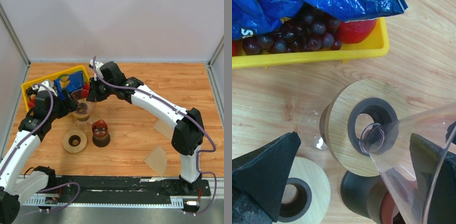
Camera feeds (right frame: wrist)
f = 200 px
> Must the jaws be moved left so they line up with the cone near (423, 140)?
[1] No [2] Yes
[1]
